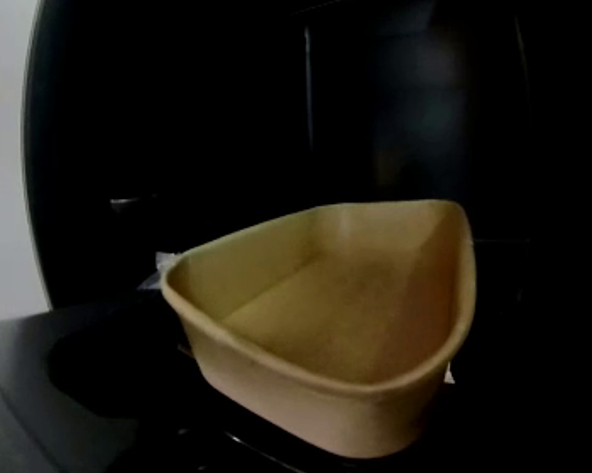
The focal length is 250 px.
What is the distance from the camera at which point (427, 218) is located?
138 mm

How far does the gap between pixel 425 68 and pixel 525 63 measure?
0.390 feet

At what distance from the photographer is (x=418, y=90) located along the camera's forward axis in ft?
0.847

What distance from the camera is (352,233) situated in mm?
157

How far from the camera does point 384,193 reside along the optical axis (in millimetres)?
324

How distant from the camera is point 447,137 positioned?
261 mm

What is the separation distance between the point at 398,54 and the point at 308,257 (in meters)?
0.285

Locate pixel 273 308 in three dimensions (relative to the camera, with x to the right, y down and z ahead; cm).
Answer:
(-1.2, 3.6, 13.1)

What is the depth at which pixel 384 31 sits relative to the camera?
0.812ft

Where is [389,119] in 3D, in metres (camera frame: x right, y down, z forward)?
(0.121, -0.147, 0.288)

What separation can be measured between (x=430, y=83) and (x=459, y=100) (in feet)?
0.136

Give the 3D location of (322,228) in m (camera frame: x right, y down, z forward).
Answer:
(0.016, -0.004, 0.157)

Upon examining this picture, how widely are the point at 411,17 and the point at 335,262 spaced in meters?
0.318

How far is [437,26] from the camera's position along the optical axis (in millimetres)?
214

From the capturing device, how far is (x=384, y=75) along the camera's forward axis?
0.271m

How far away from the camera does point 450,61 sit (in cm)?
22.4

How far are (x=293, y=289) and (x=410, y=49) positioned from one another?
312mm
